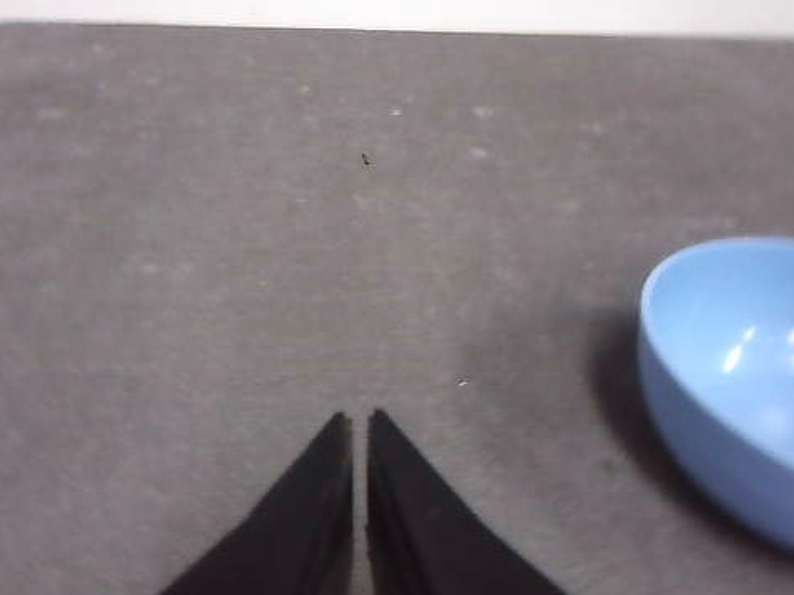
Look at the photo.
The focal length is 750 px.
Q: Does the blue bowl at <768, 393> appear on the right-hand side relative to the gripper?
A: yep
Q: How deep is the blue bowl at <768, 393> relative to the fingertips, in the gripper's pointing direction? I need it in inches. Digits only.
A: 6.1
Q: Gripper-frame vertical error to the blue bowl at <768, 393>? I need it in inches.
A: 3.3 down
